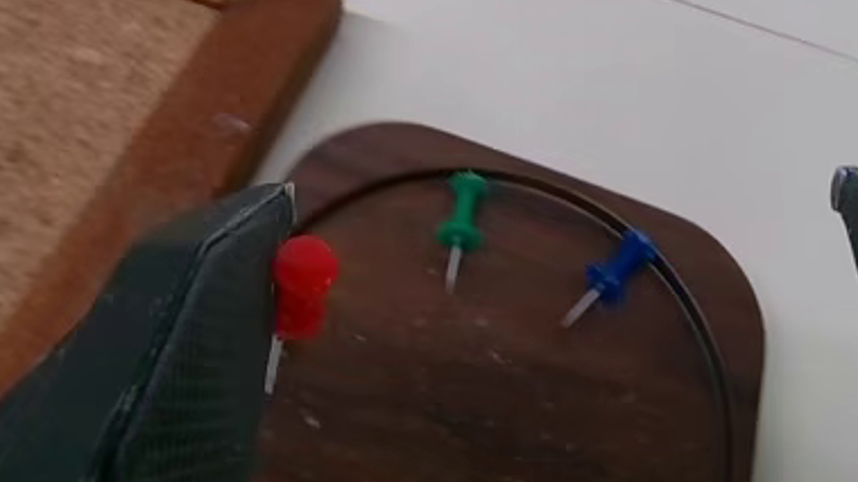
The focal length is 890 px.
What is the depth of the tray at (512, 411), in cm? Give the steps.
Physical size ≈ 7.8 cm
Endpoints: (279, 384), (754, 440)
Apparent size = √((754 - 279)² + (440 - 384)²) = 478 px
Distance from the camera = focal length × physical size / apparent size = 890 × 7.8 / 478 = 14.5 cm
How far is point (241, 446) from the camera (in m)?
0.08
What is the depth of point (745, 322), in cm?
15.8
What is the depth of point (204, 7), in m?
0.17
